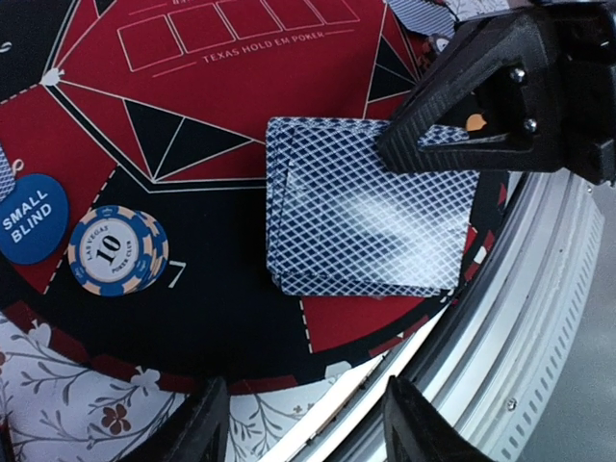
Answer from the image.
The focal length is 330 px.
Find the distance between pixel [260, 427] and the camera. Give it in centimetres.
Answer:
That's 14.2 centimetres.
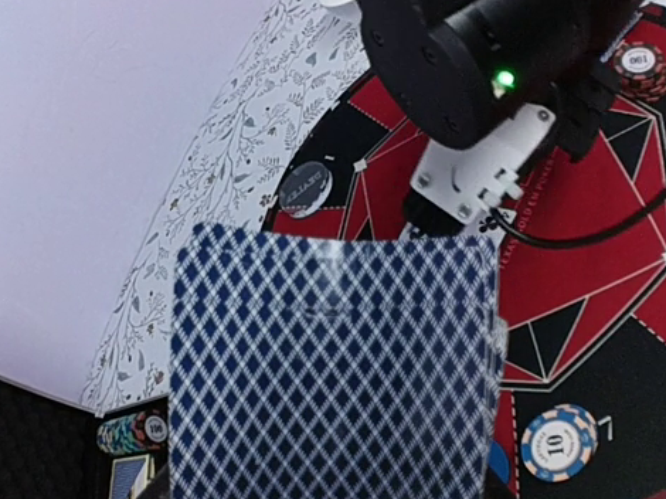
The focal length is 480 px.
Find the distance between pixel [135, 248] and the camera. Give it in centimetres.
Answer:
That's 64.8 centimetres.
